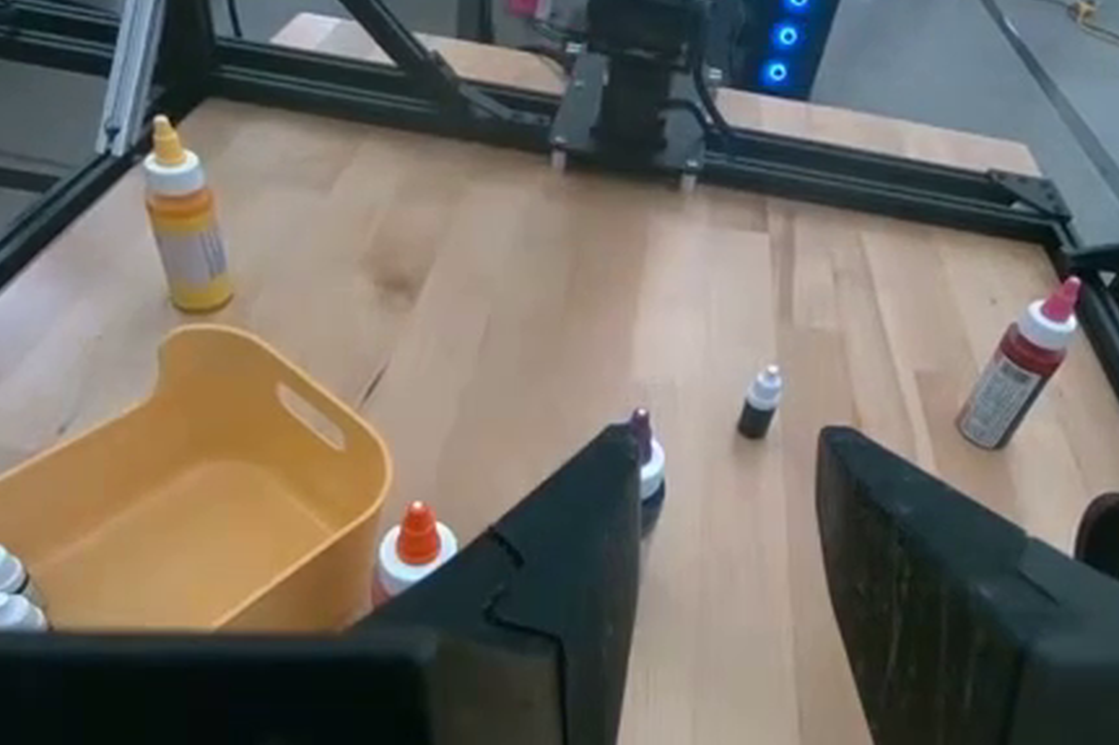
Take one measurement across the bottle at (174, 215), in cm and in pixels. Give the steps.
True size ≈ 3.4 cm
Edge pixels: (150, 222), (213, 206)
Size in pixels = √((213 - 150)² + (222 - 206)²) = 65 px
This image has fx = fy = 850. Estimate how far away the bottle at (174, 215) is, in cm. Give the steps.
Distance = focal length · true size / size in pixels = 850 · 3.4 / 65 = 44.5 cm
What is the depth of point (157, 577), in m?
0.367
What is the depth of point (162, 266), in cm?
52.9
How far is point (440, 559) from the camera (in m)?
0.293
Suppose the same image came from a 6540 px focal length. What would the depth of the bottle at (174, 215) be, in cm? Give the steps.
Distance = focal length · true size / size in pixels = 6540 · 3.4 / 65 = 342.1 cm
